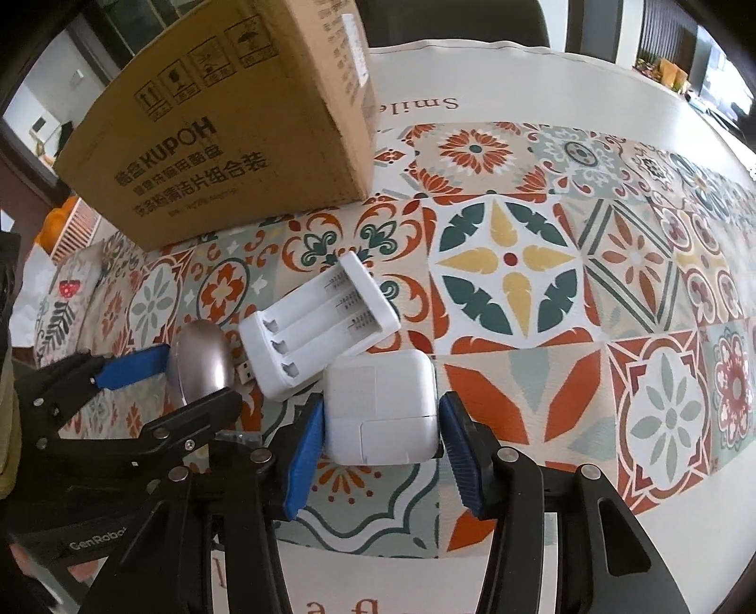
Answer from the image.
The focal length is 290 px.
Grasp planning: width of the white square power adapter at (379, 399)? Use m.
Around 0.04 m
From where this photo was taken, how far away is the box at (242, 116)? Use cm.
Around 10 cm
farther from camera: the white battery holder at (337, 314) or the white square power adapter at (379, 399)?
The white battery holder
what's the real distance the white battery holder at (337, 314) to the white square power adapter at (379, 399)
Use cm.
Around 6 cm
